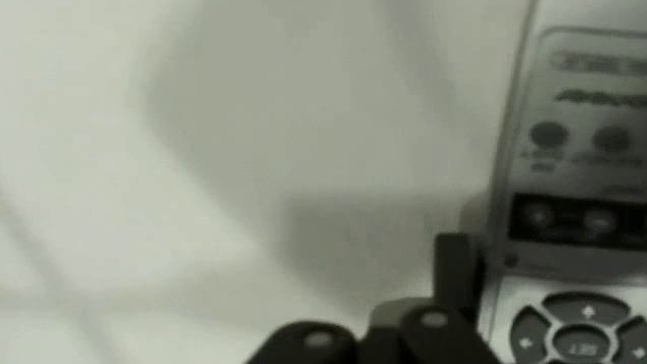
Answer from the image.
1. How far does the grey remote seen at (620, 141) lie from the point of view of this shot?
13.5 cm
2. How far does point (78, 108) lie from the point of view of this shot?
18.2 cm
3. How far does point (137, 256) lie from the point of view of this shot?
18.9 cm
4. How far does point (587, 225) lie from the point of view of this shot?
14.0 cm
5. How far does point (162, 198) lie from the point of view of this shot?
18.3 cm
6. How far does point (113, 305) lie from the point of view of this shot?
19.5 cm
